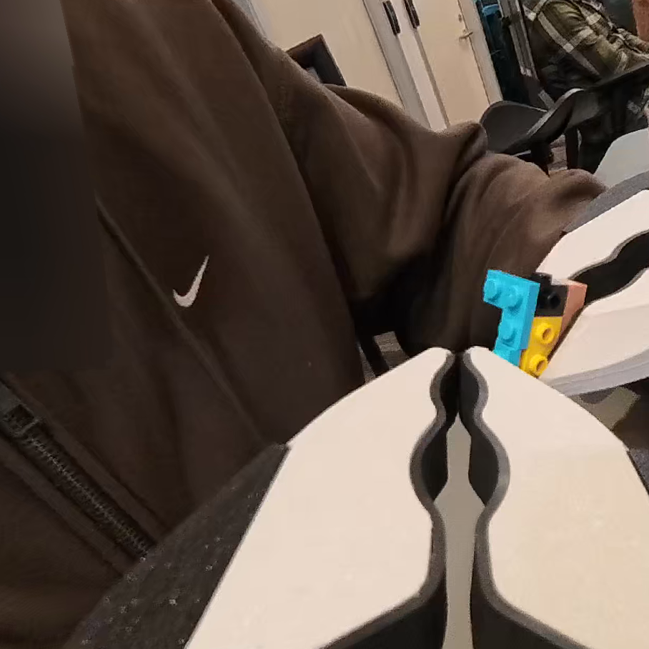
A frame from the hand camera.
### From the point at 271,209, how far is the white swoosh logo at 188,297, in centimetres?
7.9 centimetres

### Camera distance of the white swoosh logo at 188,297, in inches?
11.5 inches

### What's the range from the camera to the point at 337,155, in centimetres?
37.7 centimetres

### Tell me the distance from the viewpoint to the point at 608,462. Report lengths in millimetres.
83 millimetres

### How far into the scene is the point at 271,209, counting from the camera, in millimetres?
340 millimetres

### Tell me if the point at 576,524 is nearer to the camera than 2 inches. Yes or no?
No

